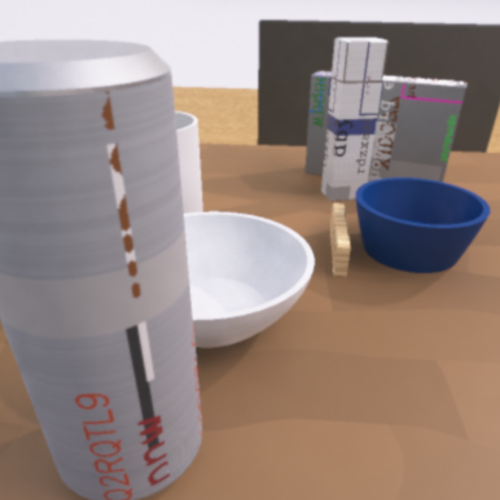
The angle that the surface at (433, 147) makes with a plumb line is 0 degrees.
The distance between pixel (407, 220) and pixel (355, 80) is 107 millimeters.
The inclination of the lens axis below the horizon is 28 degrees.
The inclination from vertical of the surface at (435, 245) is 15 degrees.
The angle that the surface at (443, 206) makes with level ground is 75 degrees.
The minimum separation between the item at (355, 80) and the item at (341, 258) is 54 millimeters.
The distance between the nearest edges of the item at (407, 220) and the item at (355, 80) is 49 millimeters.
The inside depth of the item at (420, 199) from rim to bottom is 27 millimeters.
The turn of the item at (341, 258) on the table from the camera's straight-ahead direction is 7 degrees.
